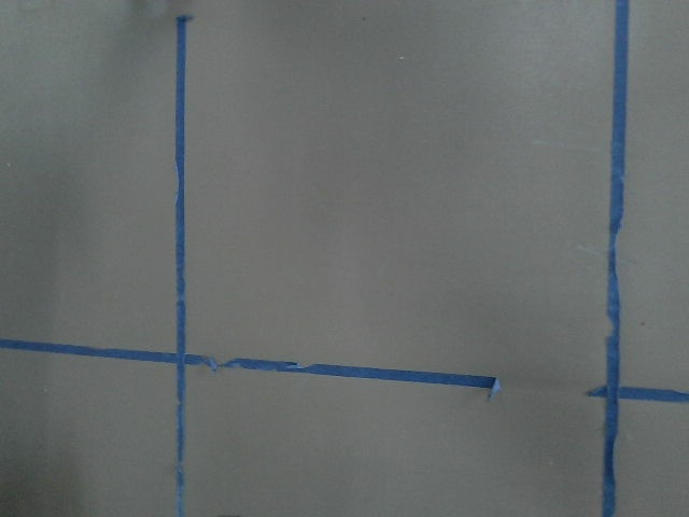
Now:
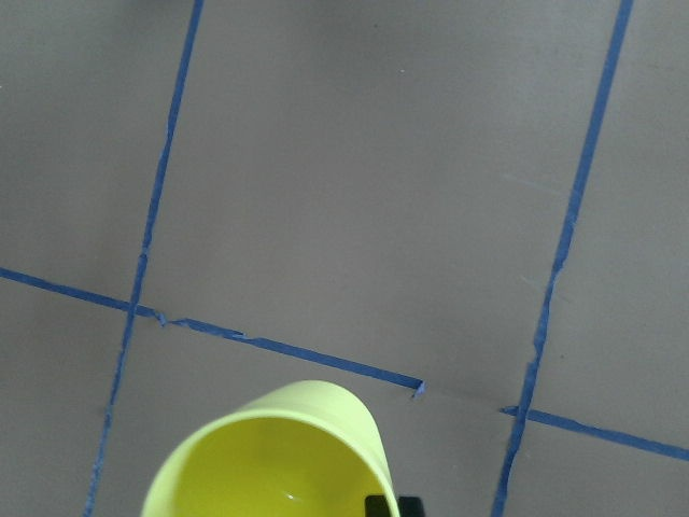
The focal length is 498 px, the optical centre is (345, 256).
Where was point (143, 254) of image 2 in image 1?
[180, 301]
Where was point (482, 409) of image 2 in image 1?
[567, 396]
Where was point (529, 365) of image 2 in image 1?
[608, 339]
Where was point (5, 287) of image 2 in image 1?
[54, 362]
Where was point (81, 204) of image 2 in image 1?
[111, 265]
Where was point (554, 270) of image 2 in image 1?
[613, 232]
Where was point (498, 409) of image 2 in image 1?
[586, 393]
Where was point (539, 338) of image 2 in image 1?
[613, 308]
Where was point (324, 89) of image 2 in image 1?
[328, 97]
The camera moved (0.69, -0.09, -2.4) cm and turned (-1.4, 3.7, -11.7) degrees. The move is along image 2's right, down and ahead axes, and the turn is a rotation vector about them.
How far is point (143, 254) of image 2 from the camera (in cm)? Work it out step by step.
Same point in image 1: (180, 301)
Lens distortion: small
Without the rotation = (180, 301) rotated by (1.4, -3.7, 11.7) degrees = (139, 251)
Disparity in x = 139 - 143 = -4 px, too small to triangulate
Depth by eye ≈ 51.5 cm
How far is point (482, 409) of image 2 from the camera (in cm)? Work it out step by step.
Same point in image 1: (567, 396)
Lens distortion: small
Without the rotation = (567, 396) rotated by (1.4, -3.7, 11.7) degrees = (498, 417)
Disparity in x = 498 - 482 = 16 px
Pixels from centre = 498 - 345 = 153 px
Depth = (focal length * move right - pixels from centre * move ahead) / disparity = (498 * 0.69 - 153 * (-2.4)) / 16 = (343.62 - (-367.2)) / 16 = 710.82 / 16 = 44.4 cm
